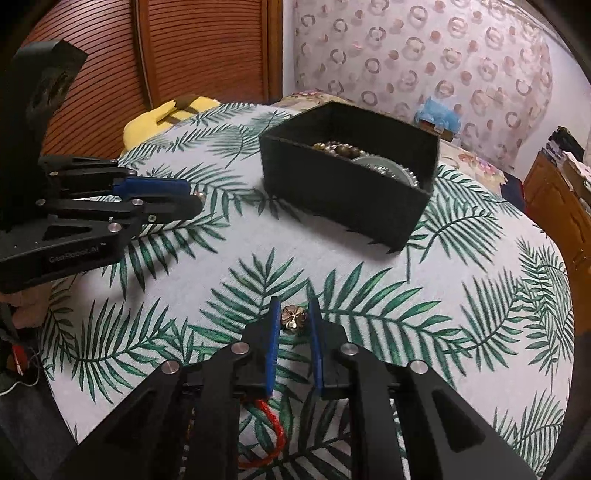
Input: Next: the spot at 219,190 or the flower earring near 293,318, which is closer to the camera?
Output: flower earring near 293,318
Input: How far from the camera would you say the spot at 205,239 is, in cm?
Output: 17
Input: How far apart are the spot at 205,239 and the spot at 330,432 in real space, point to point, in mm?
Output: 155
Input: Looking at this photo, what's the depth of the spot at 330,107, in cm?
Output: 22
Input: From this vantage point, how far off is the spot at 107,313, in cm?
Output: 12
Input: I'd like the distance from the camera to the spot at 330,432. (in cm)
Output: 9
